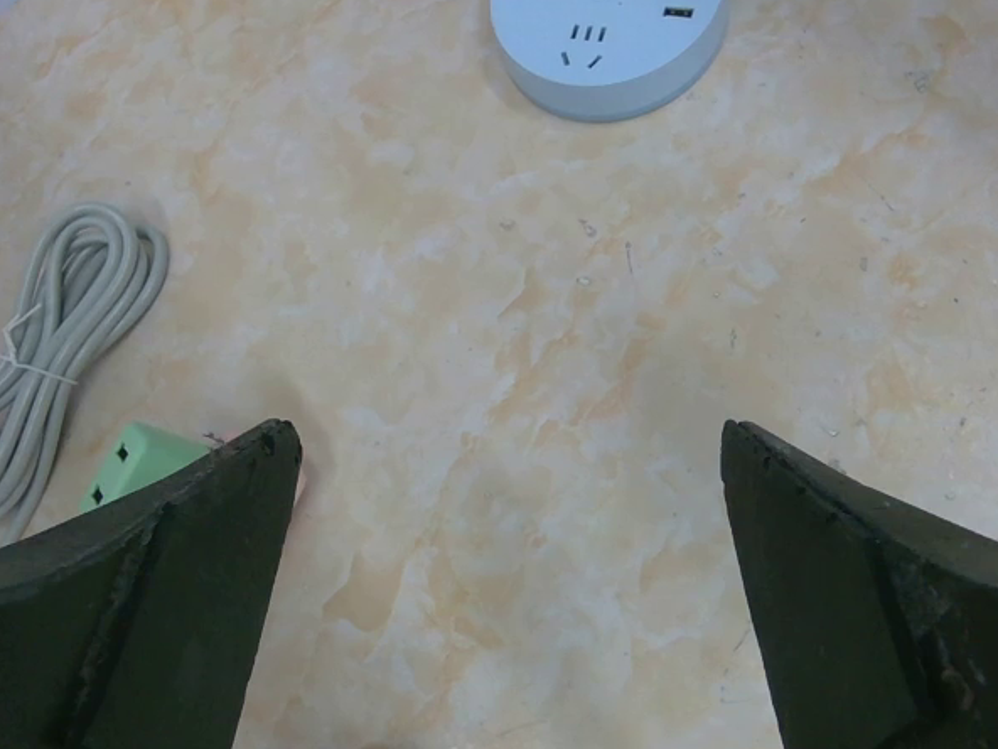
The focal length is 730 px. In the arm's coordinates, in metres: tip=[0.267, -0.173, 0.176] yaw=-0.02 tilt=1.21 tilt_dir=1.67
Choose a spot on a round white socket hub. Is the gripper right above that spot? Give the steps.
Round white socket hub: pixel (607, 7)
Where the gripper would land: (622, 514)
Error right in the image ≈ 0.009 m (as if seen from straight overhead; perspective puts the point's pixel left of the landing spot)
Error up in the image ≈ 0.218 m
Image right, in the arm's axes = (cos(yaw), sin(yaw)) = (cos(-0.02), sin(-0.02)) = (1.000, -0.020)
Image up, in the arm's axes = (-sin(yaw), cos(yaw)) = (0.020, 1.000)
Move = error right · image right + error up · image up = 0.009 · (1.000, -0.020) + 0.218 · (0.020, 1.000) = (0.013, 0.218) m
Goal = tip + move = (0.267, -0.173) + (0.013, 0.218) = (0.280, 0.045) m
Length of the move = √(0.013² + 0.218²) = 0.218 m
Lined up (within 0.02 m)? 0.218 ≥ 0.02, so no
